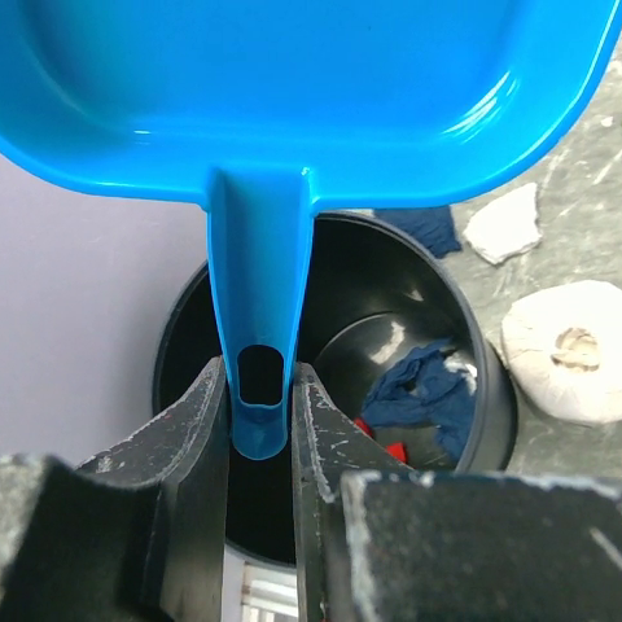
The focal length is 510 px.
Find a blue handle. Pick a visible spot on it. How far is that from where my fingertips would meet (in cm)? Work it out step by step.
Where the fingertips would meet: pixel (267, 374), depth ≈ 14.9 cm
Blue handle: pixel (261, 219), depth ≈ 10.8 cm
Ahead = object depth − fingertip depth = 10.8 − 14.9 = -4.1 cm
Right of the fingertips ≈ 0.0 cm
Down from the fingertips ≈ -3.8 cm
Total distance = √(ahead² + right² + down²) = √((-4.1)² + 0.0² + (-3.8)²) = 5.6 cm
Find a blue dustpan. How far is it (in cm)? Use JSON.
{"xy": [255, 110], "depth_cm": 11.8}
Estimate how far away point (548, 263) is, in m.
0.506
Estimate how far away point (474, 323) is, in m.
0.283
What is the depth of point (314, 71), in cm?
11.4
